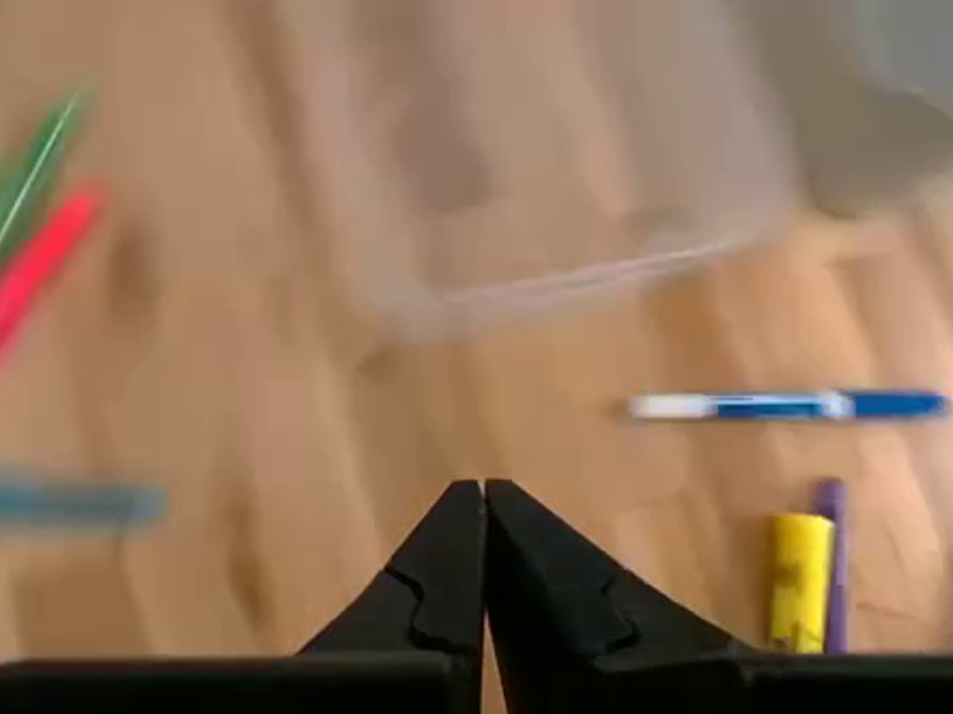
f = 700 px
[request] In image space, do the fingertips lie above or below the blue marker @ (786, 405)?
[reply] below
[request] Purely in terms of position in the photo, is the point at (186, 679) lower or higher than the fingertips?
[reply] lower
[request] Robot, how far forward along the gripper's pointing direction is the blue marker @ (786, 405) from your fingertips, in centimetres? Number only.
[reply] 16.7
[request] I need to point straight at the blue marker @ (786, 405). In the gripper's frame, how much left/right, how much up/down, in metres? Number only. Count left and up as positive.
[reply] (-0.137, -0.050)
